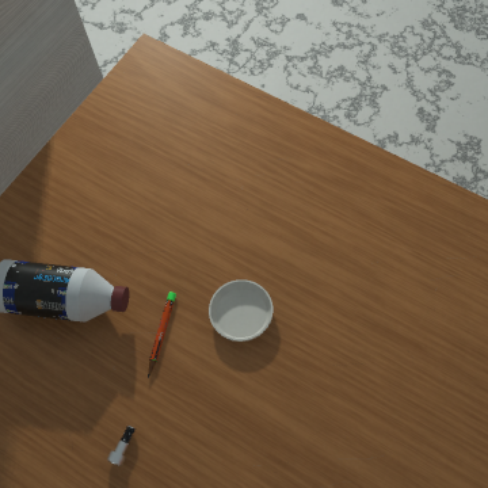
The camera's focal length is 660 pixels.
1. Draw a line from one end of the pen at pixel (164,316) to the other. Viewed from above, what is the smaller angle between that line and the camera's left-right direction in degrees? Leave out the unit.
77
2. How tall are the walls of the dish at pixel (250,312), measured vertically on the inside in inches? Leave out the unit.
0.5
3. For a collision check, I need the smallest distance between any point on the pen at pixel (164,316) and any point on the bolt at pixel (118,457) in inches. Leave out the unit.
2.2
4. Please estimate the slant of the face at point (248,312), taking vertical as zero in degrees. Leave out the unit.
90
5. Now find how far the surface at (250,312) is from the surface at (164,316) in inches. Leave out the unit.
4.0
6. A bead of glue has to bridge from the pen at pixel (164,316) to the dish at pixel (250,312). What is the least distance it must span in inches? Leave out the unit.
1.8
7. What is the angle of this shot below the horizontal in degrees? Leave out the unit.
65
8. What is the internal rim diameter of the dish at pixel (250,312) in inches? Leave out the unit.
2.9
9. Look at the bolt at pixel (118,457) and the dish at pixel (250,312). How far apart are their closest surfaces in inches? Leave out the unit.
5.6
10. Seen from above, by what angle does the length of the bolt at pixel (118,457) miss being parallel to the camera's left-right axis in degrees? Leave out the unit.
67
